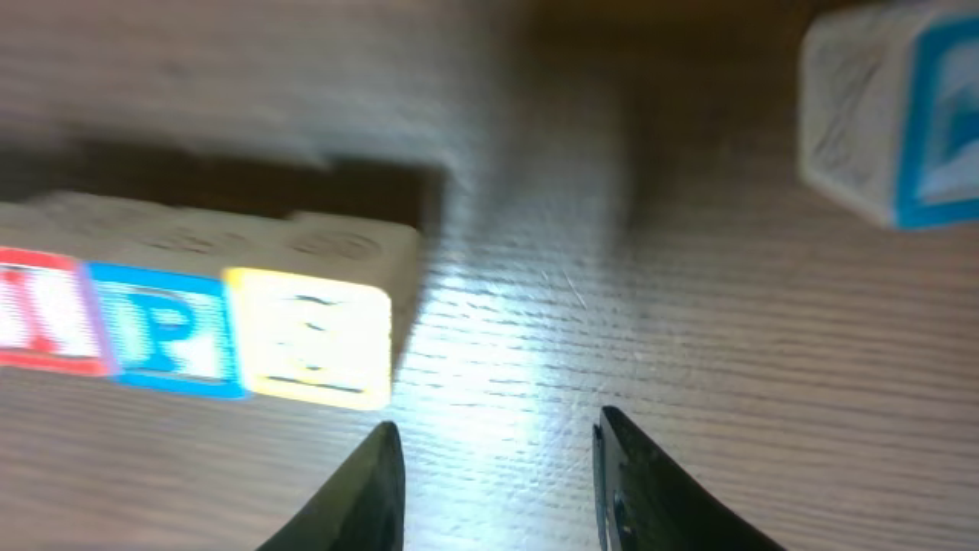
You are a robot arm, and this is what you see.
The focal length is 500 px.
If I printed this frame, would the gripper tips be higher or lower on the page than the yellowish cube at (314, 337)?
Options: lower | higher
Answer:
lower
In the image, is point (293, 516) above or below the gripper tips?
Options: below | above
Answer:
below
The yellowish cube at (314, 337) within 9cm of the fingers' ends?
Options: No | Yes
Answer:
Yes
